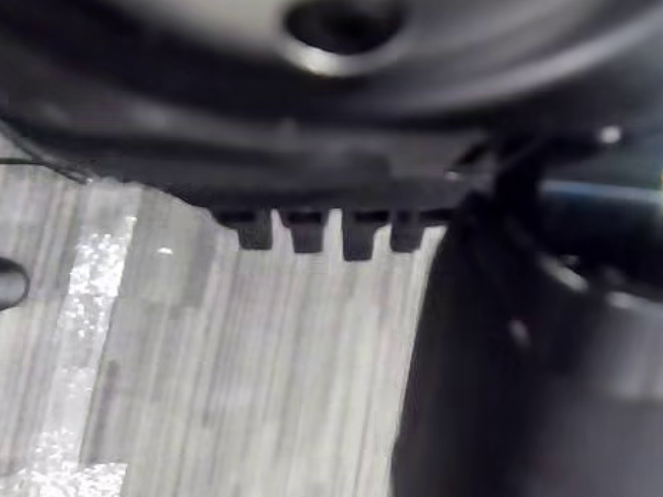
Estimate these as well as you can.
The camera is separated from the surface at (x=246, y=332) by 73.3 cm.
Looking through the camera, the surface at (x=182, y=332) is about 67.2 cm away.
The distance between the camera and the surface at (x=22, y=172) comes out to 56.8 cm.
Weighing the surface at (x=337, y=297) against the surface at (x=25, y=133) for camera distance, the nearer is the surface at (x=25, y=133).
